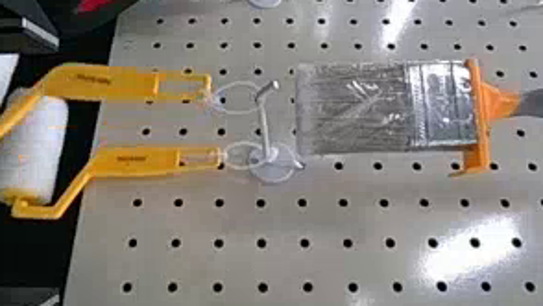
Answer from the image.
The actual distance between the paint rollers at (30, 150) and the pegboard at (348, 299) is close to 23.2 centimetres.
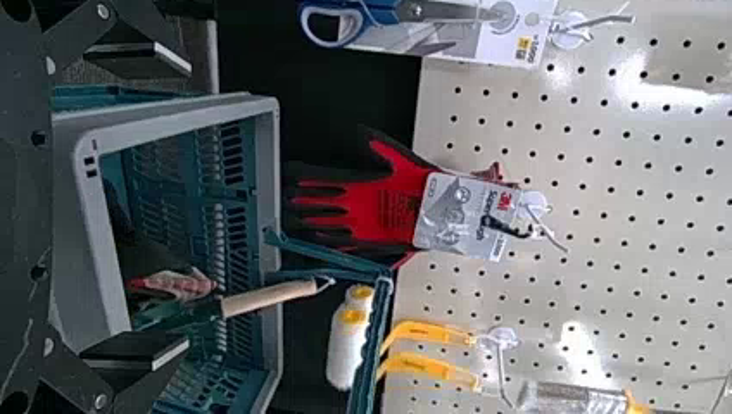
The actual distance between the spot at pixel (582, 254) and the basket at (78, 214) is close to 45.3 centimetres.
